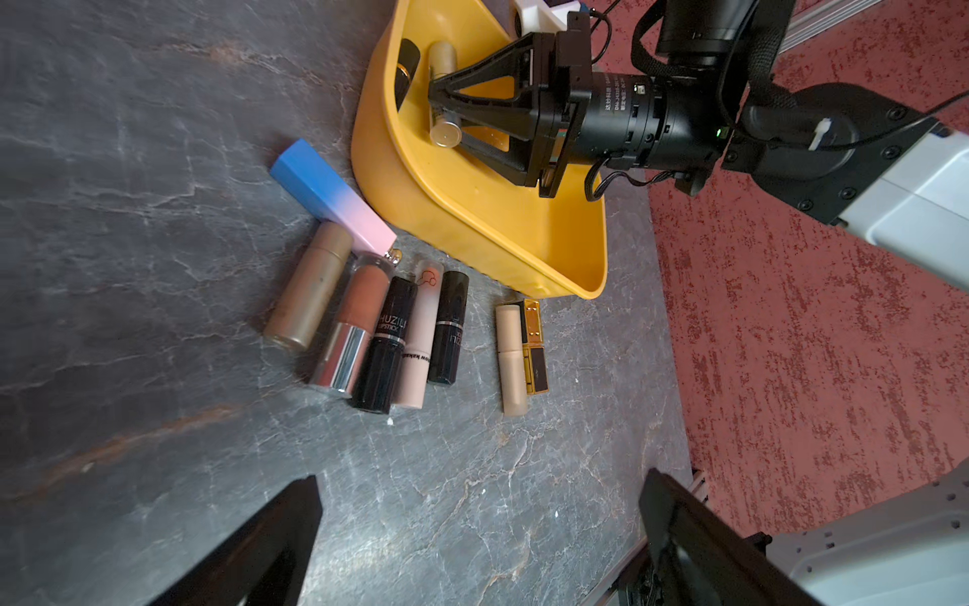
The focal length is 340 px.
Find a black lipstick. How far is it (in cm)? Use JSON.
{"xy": [407, 67], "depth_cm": 24.0}
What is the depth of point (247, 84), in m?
0.183
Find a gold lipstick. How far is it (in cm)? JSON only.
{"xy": [444, 57], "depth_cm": 25.7}
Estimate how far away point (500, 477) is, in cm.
26.9
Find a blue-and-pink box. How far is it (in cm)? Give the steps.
Location: (331, 194)
Edges: (318, 219), (350, 187)
Size in the image = √((350 − 318)² + (219 − 187)²) = 45 px
Actual size ≈ 2.5 cm
Depth = focal length × actual size ÷ size in the image = 340 × 2.5 ÷ 45 = 18.9 cm
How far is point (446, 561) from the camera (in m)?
0.221
